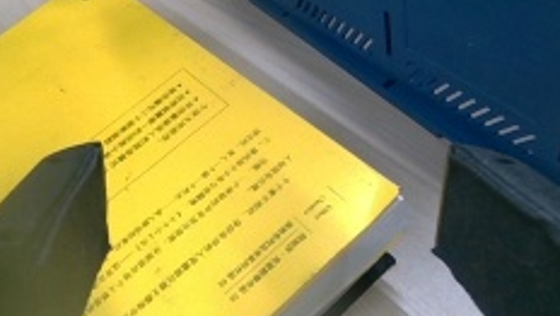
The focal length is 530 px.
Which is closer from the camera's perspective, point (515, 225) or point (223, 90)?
point (515, 225)

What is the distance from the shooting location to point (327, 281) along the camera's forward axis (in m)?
0.16

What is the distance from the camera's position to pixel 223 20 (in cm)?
31.9

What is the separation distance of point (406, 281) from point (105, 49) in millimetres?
164

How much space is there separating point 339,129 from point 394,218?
0.09 meters

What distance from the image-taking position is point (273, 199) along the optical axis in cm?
16.5

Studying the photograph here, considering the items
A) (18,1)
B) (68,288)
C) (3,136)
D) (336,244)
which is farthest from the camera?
(18,1)

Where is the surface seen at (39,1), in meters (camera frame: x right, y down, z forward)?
(-0.187, -0.122, 0.388)

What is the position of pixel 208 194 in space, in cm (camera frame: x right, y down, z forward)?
(-2.4, 1.2, 17.3)

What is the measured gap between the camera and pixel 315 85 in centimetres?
26.8

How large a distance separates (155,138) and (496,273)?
0.14m

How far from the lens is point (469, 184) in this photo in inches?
3.54

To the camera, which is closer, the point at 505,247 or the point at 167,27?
the point at 505,247

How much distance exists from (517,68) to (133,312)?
0.474 ft

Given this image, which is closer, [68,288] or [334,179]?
[68,288]

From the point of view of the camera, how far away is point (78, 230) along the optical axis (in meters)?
0.08

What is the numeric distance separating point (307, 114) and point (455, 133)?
2.68 inches

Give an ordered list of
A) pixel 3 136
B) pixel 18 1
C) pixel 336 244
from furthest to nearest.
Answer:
pixel 18 1, pixel 3 136, pixel 336 244

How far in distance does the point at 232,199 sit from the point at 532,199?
0.10 m

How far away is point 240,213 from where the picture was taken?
0.17 meters

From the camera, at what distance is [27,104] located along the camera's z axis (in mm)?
227

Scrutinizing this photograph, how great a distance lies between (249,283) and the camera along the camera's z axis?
0.494 feet

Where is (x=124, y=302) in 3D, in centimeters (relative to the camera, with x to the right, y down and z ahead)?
(-4.7, 4.4, 15.6)
